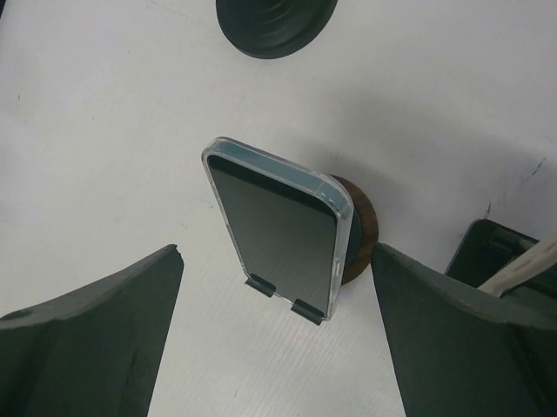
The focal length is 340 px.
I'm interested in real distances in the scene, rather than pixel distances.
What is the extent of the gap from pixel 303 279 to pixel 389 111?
14.9 centimetres

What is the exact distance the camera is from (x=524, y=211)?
0.23m

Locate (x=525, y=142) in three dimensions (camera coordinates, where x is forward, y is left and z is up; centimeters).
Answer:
(23.0, -16.8, 4.9)

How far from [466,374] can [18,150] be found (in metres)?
0.52

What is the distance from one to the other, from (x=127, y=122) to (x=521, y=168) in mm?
357

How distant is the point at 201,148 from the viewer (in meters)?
0.32

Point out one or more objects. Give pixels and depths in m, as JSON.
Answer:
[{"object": "counter", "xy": [104, 130], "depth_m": 0.369}, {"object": "clips", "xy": [259, 285], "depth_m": 0.265}]

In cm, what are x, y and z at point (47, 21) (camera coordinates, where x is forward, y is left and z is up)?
(40.7, 28.0, 23.2)

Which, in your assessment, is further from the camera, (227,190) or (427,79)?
(427,79)

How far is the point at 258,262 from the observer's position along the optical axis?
228 millimetres

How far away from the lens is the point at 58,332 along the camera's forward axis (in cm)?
6.7

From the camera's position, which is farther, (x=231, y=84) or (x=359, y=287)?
(x=231, y=84)

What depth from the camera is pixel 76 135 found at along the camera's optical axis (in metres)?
0.39

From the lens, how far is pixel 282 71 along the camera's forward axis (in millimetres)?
296

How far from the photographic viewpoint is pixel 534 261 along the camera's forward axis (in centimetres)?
10.4

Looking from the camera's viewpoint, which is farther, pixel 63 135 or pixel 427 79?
pixel 63 135

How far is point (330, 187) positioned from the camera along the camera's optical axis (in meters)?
0.14

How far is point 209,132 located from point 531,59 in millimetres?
257
